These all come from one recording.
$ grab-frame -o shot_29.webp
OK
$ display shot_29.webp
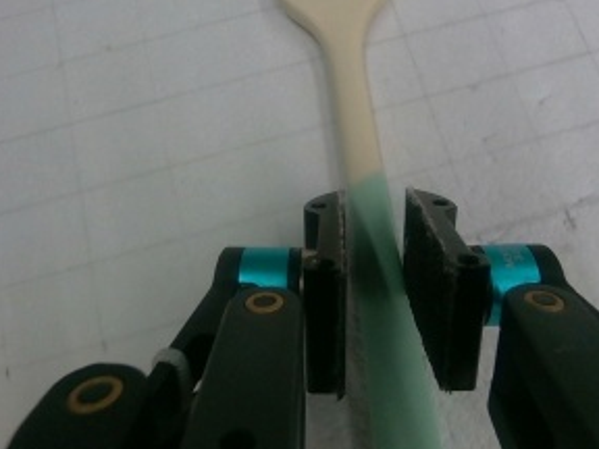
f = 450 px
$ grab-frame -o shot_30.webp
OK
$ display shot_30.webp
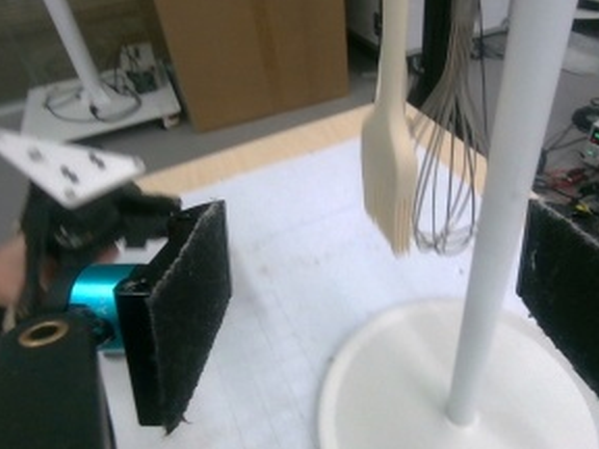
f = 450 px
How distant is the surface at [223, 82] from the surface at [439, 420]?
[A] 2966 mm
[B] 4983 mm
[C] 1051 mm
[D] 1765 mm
[D] 1765 mm
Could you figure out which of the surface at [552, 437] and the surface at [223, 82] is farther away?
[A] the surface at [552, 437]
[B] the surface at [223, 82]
[B] the surface at [223, 82]
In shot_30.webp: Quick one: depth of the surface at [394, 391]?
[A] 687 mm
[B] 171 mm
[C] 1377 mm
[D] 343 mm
[D] 343 mm
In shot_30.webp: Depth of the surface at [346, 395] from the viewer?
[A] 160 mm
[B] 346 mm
[B] 346 mm
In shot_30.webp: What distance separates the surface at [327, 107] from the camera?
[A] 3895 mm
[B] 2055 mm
[B] 2055 mm
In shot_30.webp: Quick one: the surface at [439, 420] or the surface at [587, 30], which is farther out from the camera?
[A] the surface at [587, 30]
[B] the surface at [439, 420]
[A] the surface at [587, 30]
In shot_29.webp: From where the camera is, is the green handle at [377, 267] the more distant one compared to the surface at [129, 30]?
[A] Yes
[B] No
[B] No
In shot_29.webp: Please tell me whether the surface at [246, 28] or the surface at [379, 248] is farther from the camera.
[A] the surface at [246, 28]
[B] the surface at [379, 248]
[A] the surface at [246, 28]
